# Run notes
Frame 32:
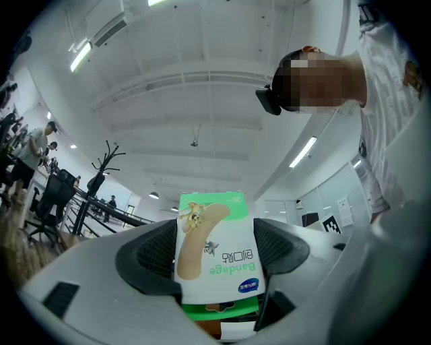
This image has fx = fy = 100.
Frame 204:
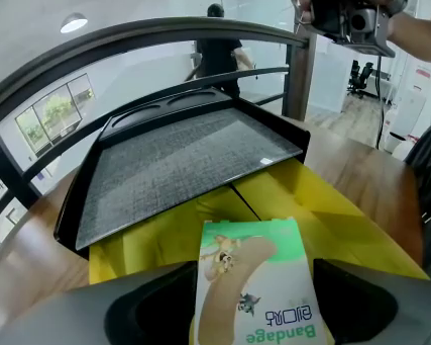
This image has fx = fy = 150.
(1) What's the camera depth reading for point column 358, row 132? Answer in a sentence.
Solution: Point column 358, row 132 lies at roughly 1.56 m from the camera.
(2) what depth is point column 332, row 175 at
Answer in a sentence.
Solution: Point column 332, row 175 has a depth from the camera of 0.16 m.
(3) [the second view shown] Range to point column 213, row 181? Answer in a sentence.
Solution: From where the picture was taken, point column 213, row 181 is about 0.11 m away.
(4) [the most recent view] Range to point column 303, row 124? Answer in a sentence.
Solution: The distance between the lens and point column 303, row 124 is 0.27 m.
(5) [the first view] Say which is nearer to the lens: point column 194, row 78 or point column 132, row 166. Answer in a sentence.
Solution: Of point column 194, row 78 and point column 132, row 166, the lower depth value goes to point column 194, row 78.
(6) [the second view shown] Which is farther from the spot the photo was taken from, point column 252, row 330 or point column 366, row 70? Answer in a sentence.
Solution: Comparing how far point column 252, row 330 and point column 366, row 70 are from the camera, the farther is point column 366, row 70.
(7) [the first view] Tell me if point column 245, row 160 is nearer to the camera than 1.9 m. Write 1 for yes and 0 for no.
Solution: 0
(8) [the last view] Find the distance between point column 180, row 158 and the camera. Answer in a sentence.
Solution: Point column 180, row 158 appears at a camera distance of 0.14 m.
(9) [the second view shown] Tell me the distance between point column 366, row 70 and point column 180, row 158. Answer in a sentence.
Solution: From point column 366, row 70 to point column 180, row 158 it is 6.09 m.
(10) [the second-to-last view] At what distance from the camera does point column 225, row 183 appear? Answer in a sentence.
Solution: The distance from the camera to point column 225, row 183 is 6.03 m.
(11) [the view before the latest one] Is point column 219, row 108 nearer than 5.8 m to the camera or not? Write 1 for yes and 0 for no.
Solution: 1
